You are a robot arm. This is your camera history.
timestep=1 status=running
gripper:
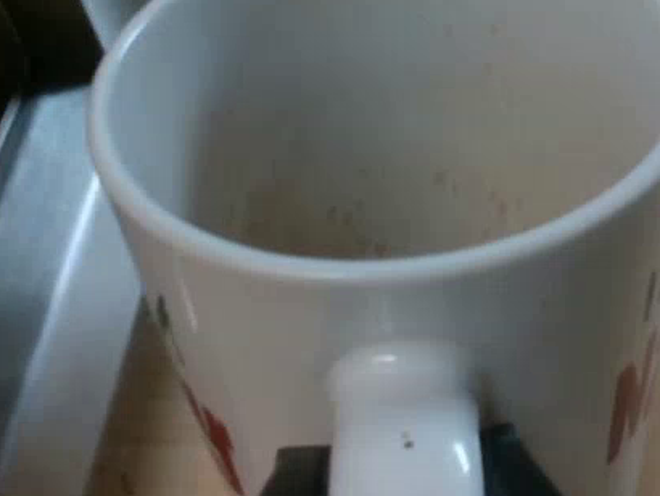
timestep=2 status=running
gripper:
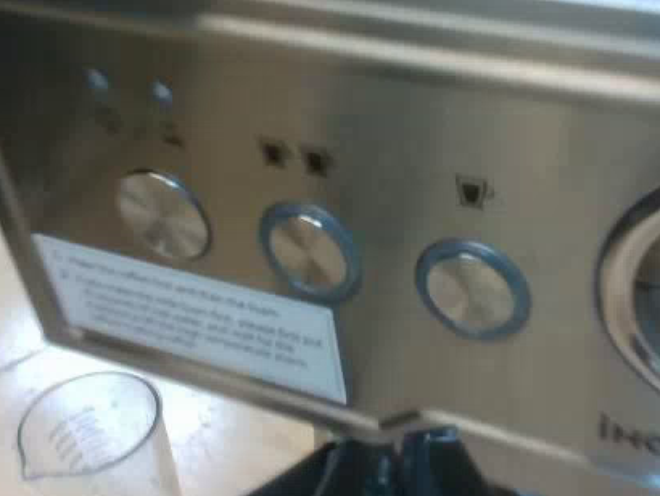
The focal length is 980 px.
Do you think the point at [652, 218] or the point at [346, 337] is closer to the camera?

I'd say the point at [652, 218].

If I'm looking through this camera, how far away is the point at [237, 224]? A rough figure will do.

Depth: 177 mm.

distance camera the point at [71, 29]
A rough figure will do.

The camera is 167 mm from the point at [71, 29].

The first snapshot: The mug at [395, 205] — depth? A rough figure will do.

Approximately 183 mm.

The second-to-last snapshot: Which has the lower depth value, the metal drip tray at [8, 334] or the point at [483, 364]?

The point at [483, 364] is closest.

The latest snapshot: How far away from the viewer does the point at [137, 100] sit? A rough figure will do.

Its depth is about 169 mm.

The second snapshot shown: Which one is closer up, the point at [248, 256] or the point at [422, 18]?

It looks like the point at [422, 18] is nearer.

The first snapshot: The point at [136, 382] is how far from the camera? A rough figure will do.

Depth: 255 mm.

